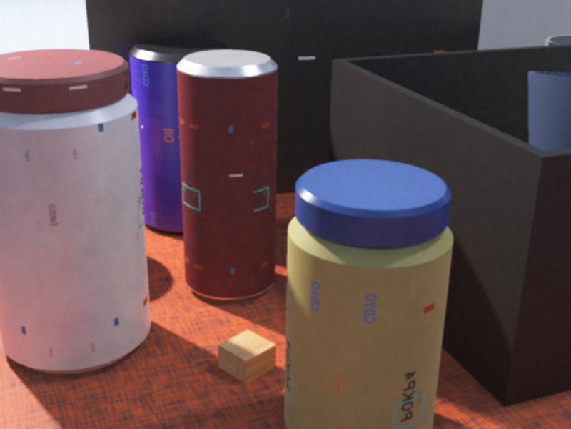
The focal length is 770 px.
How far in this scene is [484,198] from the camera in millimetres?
345

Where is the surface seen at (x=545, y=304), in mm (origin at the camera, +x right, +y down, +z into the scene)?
(114, 39, 337)

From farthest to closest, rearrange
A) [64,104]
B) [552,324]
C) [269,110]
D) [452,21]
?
[452,21], [269,110], [552,324], [64,104]

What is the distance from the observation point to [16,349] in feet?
1.197

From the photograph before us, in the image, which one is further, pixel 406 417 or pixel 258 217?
pixel 258 217

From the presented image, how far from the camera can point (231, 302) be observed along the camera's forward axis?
0.437 meters

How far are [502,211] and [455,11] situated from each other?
0.920ft

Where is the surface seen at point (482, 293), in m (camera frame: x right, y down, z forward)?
(0.091, 0.037, 0.357)

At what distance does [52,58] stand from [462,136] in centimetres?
19.2

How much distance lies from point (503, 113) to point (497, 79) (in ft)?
0.084

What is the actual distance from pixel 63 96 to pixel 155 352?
0.140m

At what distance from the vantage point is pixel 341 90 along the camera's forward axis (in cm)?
47.0

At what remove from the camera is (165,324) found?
0.413 metres

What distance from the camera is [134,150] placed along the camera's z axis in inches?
13.87

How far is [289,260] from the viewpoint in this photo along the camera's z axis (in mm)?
297

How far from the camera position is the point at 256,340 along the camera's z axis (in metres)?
0.377

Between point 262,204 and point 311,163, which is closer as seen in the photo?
point 262,204
